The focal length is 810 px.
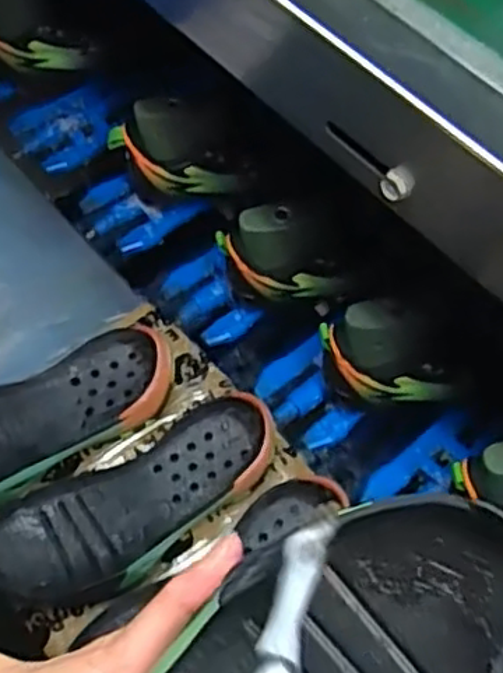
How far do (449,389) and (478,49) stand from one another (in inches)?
13.89

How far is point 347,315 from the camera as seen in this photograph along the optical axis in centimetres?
65.6

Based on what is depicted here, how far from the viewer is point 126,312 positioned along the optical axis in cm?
75.1

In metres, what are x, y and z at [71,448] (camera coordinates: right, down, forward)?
(-0.143, 0.088, 0.655)

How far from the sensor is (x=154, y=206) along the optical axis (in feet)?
2.735

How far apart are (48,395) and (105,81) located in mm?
398

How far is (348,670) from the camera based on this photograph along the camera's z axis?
0.289 m

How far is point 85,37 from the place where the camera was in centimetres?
87.7

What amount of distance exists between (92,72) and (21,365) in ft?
1.201

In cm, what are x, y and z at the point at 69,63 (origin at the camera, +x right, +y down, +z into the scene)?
(-20.5, -30.8, 90.4)

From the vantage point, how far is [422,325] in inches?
25.78

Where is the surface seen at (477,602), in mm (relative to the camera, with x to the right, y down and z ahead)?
(77, 90, 278)

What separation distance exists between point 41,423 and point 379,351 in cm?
28.5

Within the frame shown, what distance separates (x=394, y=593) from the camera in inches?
11.42

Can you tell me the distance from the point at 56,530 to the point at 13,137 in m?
0.445

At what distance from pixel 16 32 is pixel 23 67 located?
49mm

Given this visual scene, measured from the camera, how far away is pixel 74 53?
894 mm

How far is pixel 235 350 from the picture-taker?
989 millimetres
